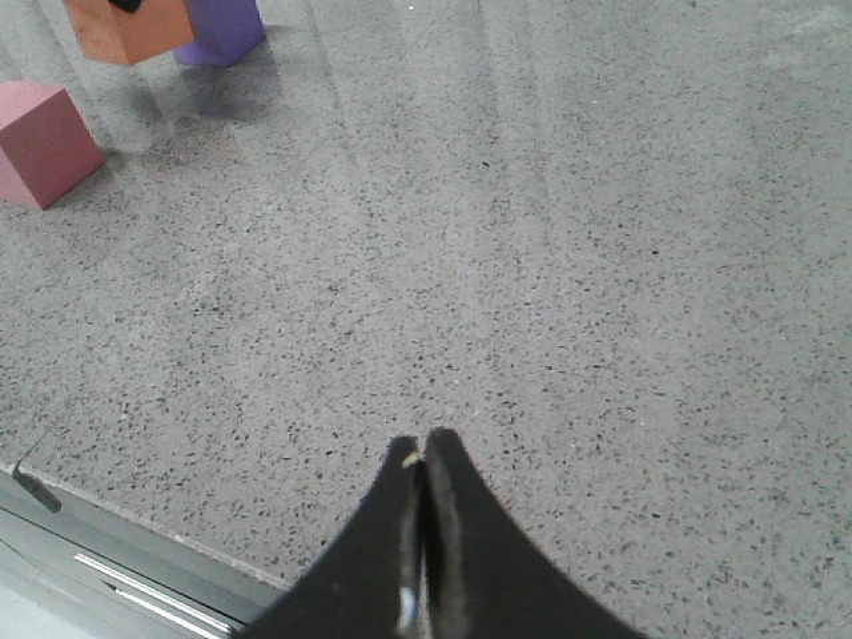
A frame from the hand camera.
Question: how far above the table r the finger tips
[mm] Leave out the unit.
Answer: 130

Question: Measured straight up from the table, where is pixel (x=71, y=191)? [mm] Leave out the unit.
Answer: 0

